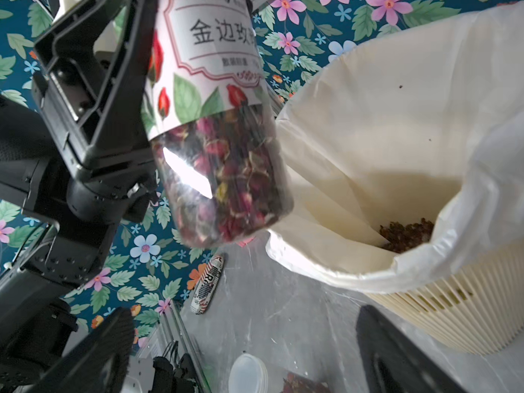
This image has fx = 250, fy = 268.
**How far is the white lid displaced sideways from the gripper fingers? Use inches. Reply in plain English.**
The off-center distance of the white lid from the gripper centerline is 0.5 inches to the right.

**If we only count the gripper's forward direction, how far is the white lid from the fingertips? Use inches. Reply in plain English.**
To be level with the white lid, the gripper must still advance 4.7 inches.

